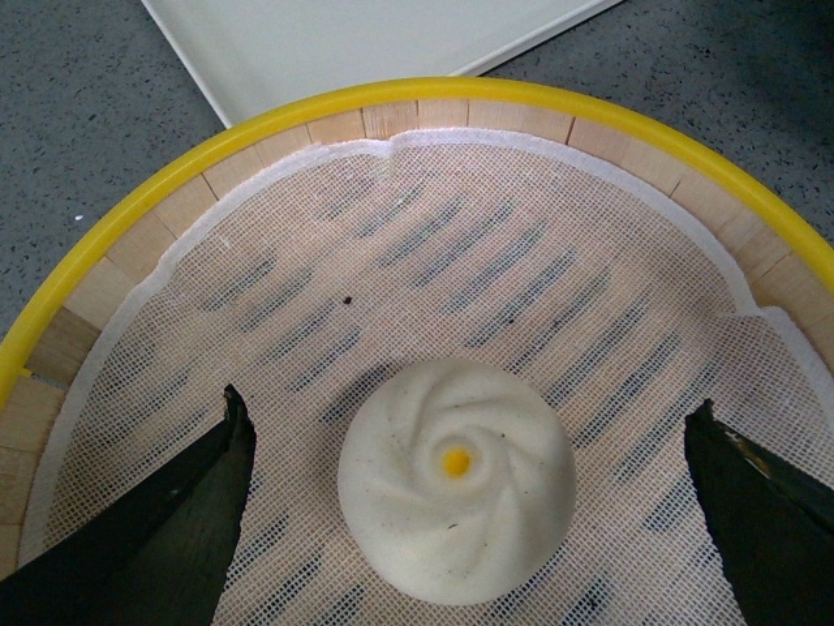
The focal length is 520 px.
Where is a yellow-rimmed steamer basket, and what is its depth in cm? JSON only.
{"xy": [547, 103], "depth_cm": 15.3}
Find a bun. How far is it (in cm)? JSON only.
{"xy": [456, 477], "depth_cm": 11.0}
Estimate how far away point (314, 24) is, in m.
0.267
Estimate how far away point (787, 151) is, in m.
0.218
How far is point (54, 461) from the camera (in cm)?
13.6
